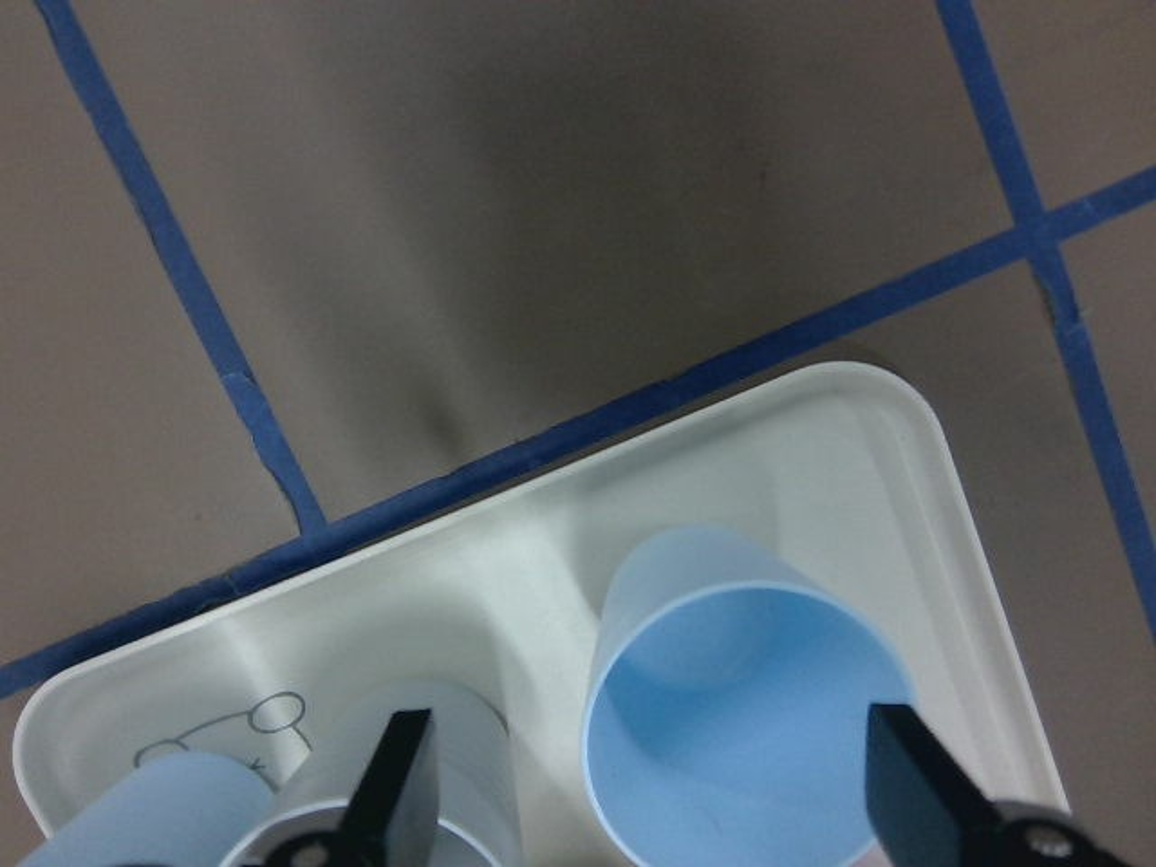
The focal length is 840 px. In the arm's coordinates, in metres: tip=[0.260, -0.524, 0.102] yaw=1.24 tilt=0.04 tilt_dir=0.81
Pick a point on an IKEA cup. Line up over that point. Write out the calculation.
IKEA cup: at (736, 681)
Where the gripper would land: (620, 611)
Error right in the image ≈ 0.038 m
Error up in the image ≈ -0.034 m
Image right, in the arm's axes = (cos(yaw), sin(yaw)) = (cos(1.24), sin(1.24)) = (0.325, 0.946)
Image up, in the arm's axes = (-sin(yaw), cos(yaw)) = (-0.946, 0.325)
Move = error right × image right + error up × image up = 0.038 × (0.325, 0.946) + (-0.034) × (-0.946, 0.325) = (0.045, 0.025) m
Target = tip + move = (0.260, -0.524) + (0.045, 0.025) = (0.305, -0.499) m
Distance to move = √(0.045² + 0.025²) = 0.051 m
Lined up before the move (within 0.02 m)? 0.051 ≥ 0.02, so no
